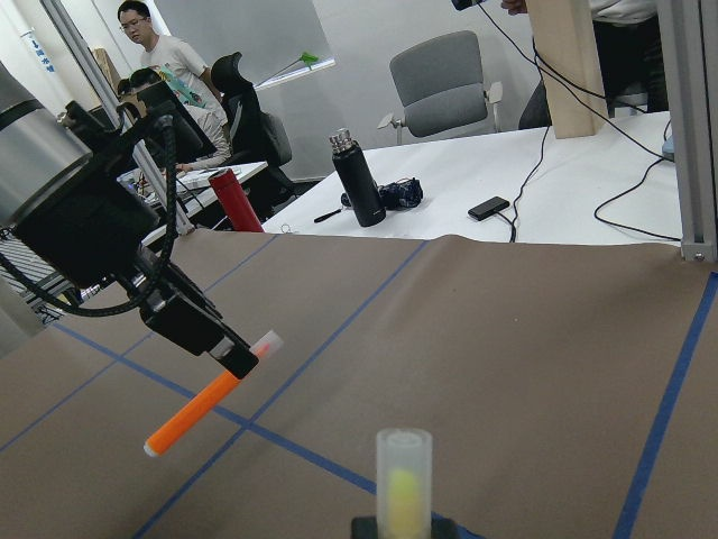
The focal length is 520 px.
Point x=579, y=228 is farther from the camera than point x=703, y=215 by 293 mm.
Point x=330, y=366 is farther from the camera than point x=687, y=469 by 224 mm.
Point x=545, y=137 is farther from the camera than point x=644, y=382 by 736 mm.
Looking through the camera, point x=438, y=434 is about 436 mm away.
